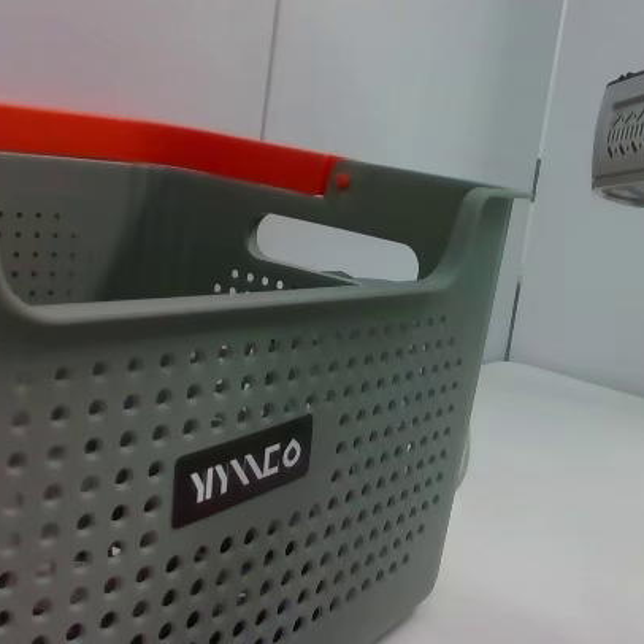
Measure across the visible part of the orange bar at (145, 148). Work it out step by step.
True size ≈ 2.3 cm
Edges: (144, 163), (149, 122)
Apparent size = √((149 - 144)² + (163 - 122)²) = 41 px
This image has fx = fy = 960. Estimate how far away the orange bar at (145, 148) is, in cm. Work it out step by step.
Distance from the camera = focal length · true size / apparent size = 960 · 2.3 / 41 = 53.9 cm
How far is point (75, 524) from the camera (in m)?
0.25
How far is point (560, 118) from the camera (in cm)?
95.4
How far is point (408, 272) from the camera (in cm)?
83.2
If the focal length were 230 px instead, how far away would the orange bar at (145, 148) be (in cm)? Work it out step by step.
Distance from the camera = focal length · true size / apparent size = 230 · 2.3 / 41 = 12.9 cm
